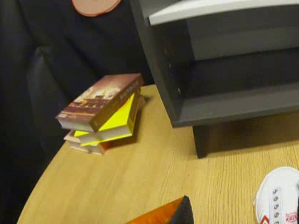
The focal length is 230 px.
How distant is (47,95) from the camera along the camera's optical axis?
40.61 inches

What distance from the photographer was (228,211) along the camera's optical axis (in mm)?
357

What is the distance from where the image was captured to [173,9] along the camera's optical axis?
339 mm

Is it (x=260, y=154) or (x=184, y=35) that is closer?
(x=260, y=154)

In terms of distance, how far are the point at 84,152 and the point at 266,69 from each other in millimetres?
593

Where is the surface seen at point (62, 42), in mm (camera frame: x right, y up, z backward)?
(-422, 332, -965)

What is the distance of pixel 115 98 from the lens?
0.664 metres

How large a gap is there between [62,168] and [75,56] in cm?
56.7

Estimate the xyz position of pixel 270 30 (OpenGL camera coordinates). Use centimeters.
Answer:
(31.3, 26.4, -53.7)

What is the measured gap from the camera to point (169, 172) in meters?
0.501

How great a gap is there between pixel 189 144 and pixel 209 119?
165mm

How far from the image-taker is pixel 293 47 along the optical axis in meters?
0.545

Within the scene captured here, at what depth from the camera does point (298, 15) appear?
18.93 inches

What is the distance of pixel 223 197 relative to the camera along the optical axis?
38.5 centimetres

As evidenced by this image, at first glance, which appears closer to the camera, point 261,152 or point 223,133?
point 261,152

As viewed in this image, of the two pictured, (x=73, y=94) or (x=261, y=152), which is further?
(x=73, y=94)

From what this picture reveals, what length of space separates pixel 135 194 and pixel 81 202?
156 mm
